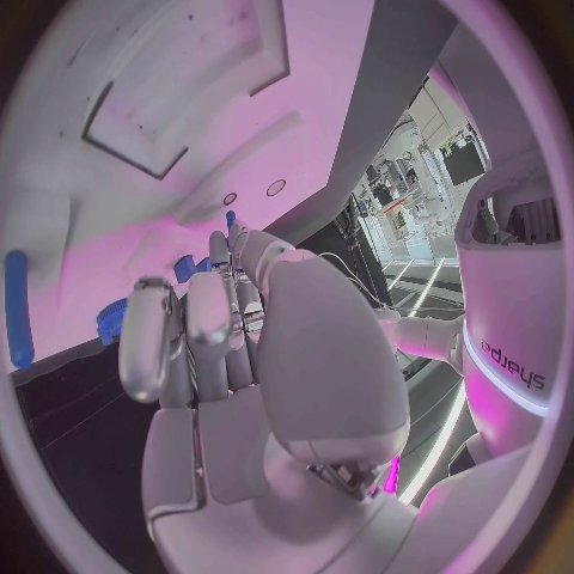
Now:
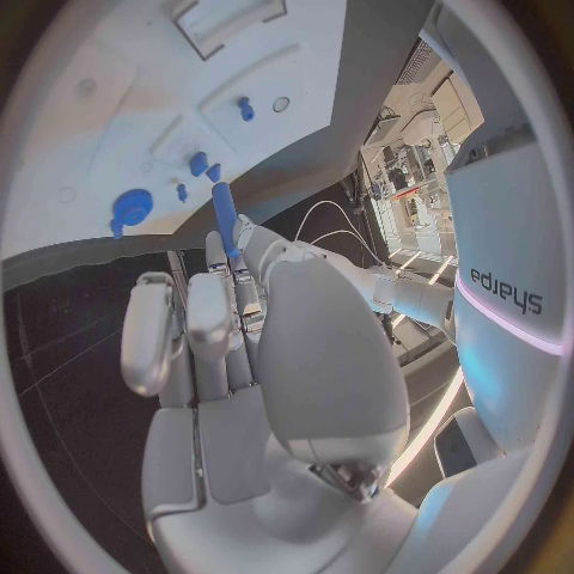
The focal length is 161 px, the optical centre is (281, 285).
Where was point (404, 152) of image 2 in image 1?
[386, 167]
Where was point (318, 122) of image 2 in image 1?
[315, 187]
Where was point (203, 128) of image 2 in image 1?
[185, 236]
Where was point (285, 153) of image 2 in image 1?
[279, 222]
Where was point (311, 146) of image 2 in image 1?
[306, 207]
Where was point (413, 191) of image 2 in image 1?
[399, 204]
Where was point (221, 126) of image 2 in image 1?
[207, 227]
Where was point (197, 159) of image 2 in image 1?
[184, 266]
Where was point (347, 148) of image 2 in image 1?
[341, 196]
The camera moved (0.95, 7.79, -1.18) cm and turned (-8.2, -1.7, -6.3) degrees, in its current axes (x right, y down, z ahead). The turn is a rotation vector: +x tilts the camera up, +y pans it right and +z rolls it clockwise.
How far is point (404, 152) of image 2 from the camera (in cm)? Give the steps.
Match in image 1: (386, 167)
Lens distortion: too large to triangulate
Depth by eye ≈ 212.2 cm
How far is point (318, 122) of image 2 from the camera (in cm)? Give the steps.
Match in image 1: (315, 187)
Lens distortion: too large to triangulate
Depth by eye ≈ 21.4 cm
